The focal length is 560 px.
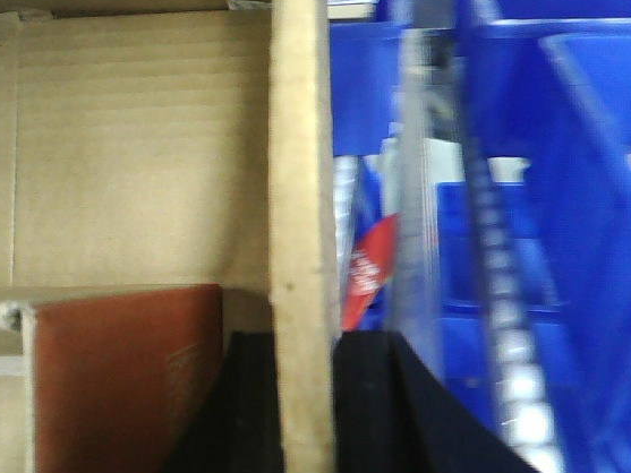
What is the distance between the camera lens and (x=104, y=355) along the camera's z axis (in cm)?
13.3

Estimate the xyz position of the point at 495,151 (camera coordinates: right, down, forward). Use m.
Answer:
(0.229, -0.109, 0.712)

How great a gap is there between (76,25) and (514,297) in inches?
16.79

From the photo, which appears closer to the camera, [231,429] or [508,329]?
[231,429]

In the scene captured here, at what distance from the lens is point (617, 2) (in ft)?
2.921

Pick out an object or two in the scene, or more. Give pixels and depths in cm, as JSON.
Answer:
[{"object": "upright post", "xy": [496, 306], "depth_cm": 51.8}]

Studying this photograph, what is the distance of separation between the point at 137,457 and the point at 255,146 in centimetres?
15.6

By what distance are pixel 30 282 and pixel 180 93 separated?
11.6 cm

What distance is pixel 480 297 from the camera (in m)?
0.537

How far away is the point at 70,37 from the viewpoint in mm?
278

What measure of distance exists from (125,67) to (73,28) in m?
0.035

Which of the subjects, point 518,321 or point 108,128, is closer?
point 108,128

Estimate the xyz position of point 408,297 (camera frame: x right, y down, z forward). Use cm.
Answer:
(8.8, 5.8, 53.5)

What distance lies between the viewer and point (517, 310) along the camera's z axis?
0.512 meters

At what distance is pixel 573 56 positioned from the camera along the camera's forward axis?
1.972 feet

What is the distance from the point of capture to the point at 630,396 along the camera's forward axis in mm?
368

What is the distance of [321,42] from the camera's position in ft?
0.294

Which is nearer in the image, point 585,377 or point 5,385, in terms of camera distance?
point 5,385
